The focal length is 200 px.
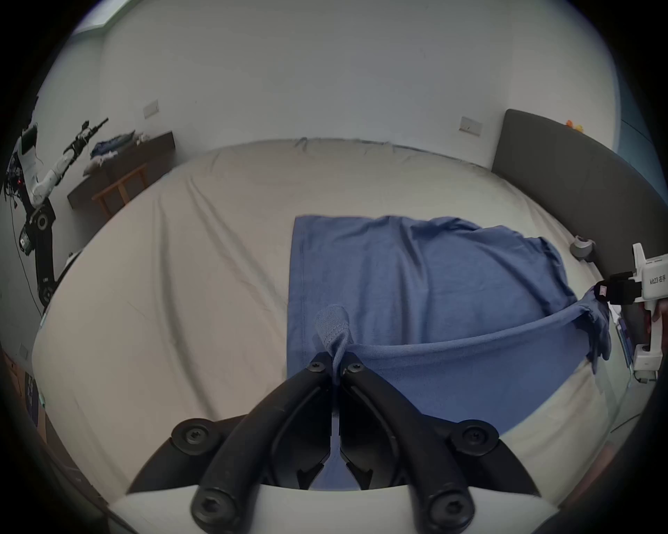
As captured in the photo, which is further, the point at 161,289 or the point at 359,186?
the point at 359,186

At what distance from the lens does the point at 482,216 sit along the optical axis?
16.70 inches

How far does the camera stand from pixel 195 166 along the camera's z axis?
71.3 centimetres

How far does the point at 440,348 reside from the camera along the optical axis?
0.160 m

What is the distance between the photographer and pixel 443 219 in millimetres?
337

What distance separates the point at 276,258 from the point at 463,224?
0.361m

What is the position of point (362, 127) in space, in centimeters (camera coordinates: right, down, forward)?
(16.3, -80.7, 94.6)

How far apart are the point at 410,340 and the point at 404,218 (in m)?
0.238

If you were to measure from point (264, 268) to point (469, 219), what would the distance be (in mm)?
465

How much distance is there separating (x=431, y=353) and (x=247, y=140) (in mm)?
1349

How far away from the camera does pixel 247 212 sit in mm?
378

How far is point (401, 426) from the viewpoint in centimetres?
4.7

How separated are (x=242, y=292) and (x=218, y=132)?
1.278 meters

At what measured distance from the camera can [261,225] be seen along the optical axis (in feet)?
1.127

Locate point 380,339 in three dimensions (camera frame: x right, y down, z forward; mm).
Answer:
(45, 71, 183)

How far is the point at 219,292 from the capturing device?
0.232m

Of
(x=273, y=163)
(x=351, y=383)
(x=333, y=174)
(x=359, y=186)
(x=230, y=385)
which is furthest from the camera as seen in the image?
(x=273, y=163)

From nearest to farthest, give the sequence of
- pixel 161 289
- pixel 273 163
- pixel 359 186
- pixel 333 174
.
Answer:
pixel 161 289, pixel 359 186, pixel 333 174, pixel 273 163

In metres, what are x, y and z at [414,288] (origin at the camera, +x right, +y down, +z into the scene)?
(0.099, 0.025, 0.231)

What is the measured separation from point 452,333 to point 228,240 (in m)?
0.359

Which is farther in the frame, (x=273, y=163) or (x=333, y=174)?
(x=273, y=163)

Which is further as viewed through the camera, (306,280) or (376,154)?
(376,154)

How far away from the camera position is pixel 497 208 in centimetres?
48.0
